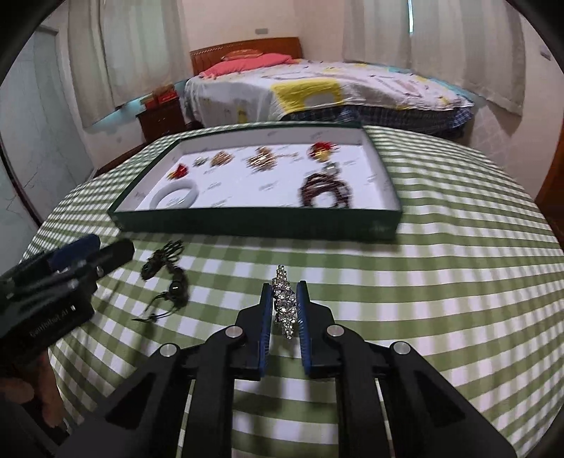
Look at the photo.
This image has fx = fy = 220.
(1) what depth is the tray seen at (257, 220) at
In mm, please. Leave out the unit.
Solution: 180
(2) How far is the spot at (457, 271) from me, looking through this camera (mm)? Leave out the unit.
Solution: 146
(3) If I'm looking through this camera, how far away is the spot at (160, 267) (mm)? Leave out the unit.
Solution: 181
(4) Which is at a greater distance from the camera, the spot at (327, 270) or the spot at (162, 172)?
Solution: spot at (162, 172)
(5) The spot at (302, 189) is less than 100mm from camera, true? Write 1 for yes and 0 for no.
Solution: 0
